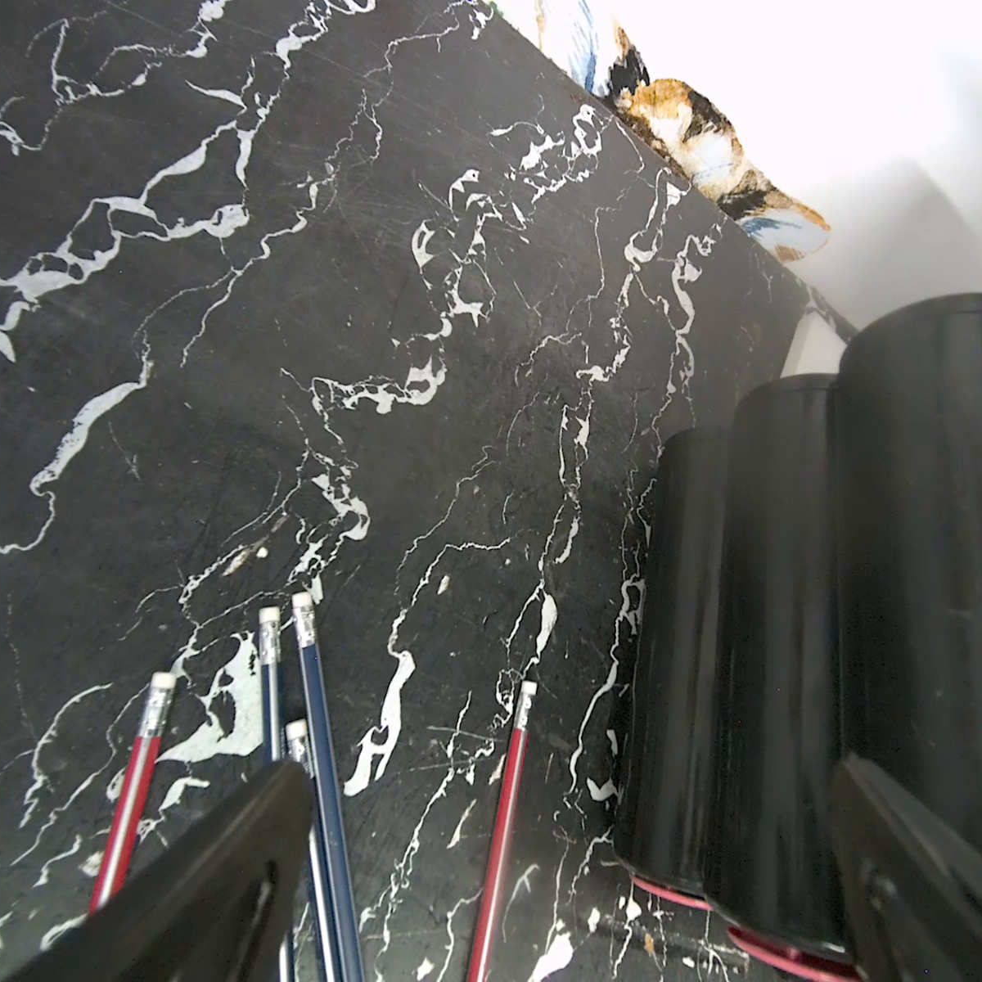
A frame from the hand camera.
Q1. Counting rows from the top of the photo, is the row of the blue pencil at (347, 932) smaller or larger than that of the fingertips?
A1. larger

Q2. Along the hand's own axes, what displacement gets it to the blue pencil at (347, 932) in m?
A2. 0.080 m left; 0.134 m down; 0.044 m forward

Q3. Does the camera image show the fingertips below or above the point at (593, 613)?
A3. below

